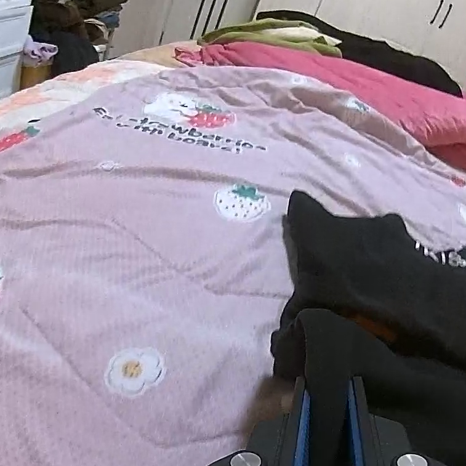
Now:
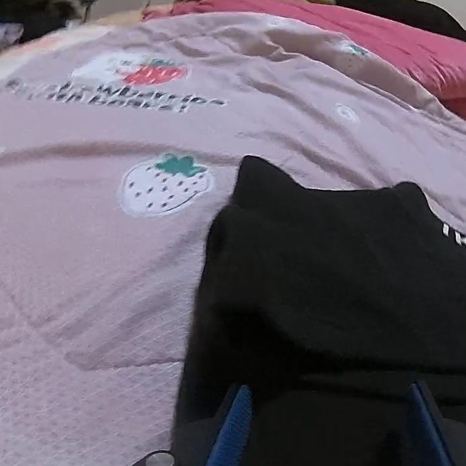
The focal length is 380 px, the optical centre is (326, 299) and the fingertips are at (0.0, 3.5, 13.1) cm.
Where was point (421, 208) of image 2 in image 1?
[401, 231]
